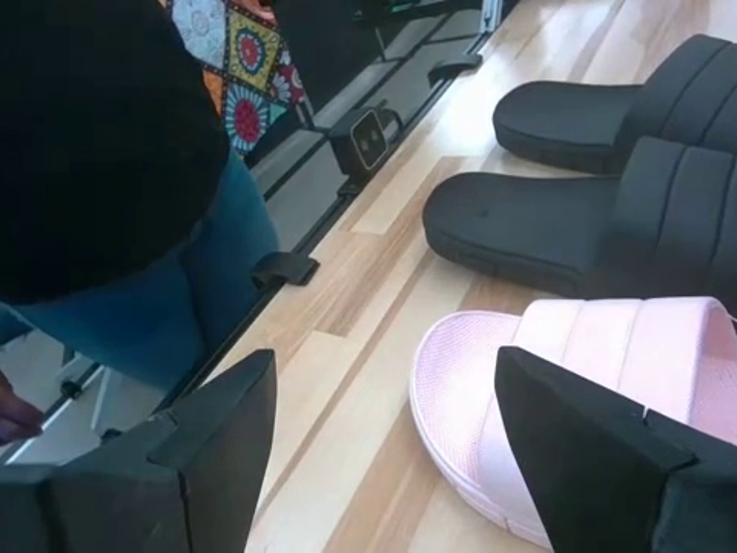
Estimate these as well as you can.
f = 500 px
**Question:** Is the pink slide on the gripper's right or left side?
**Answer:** Right

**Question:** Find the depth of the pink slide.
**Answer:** 18.4 cm

